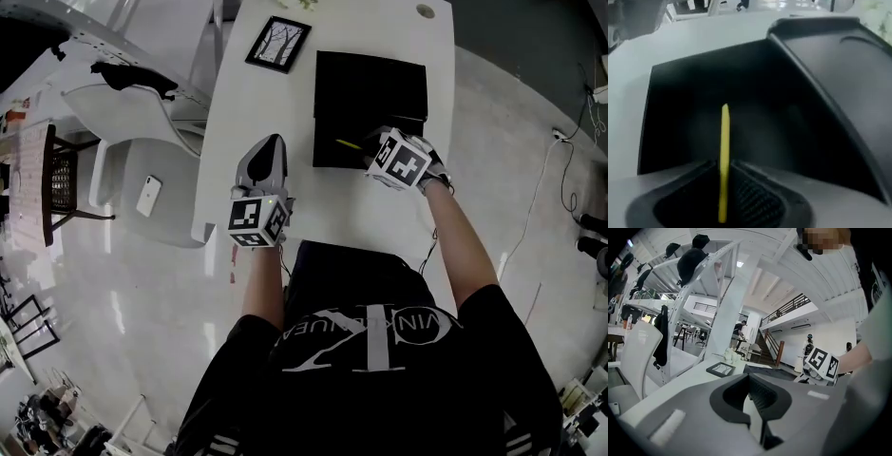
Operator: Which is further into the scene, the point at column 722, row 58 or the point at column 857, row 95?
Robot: The point at column 722, row 58, I'd say.
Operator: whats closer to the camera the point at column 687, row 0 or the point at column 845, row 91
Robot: Should be the point at column 845, row 91.
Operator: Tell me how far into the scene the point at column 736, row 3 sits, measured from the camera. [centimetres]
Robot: It's about 44.9 centimetres away.
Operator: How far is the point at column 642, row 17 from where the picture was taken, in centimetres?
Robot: Close to 12.8 centimetres.
